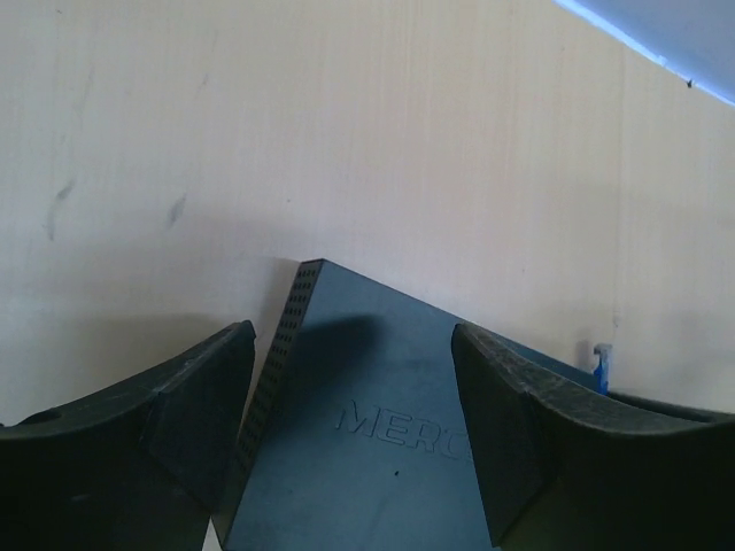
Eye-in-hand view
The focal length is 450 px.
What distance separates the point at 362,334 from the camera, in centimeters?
15.7
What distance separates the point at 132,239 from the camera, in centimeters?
14.4
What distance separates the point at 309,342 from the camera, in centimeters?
14.8
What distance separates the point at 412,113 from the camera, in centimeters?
19.5
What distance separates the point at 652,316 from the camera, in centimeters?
28.0
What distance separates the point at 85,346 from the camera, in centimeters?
13.8
